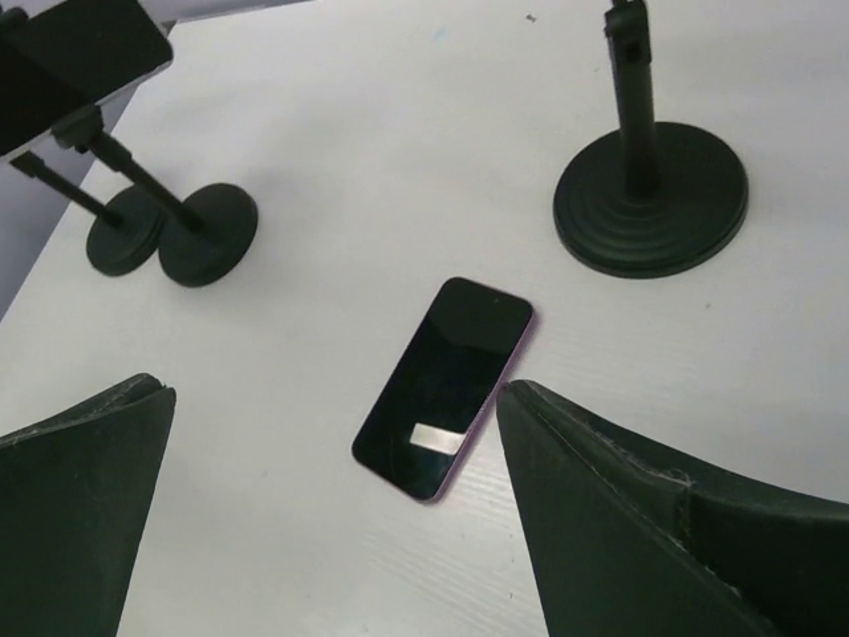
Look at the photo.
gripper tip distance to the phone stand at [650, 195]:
299 mm
